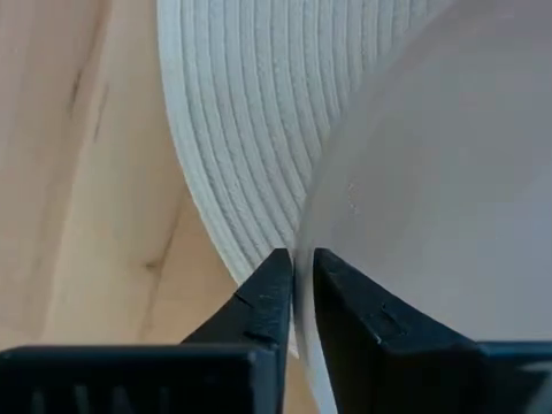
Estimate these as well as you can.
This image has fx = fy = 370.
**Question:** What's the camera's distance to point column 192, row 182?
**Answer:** 147 mm

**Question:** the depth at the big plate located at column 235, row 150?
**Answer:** 144 mm

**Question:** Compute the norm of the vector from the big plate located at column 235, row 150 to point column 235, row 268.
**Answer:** 47 mm

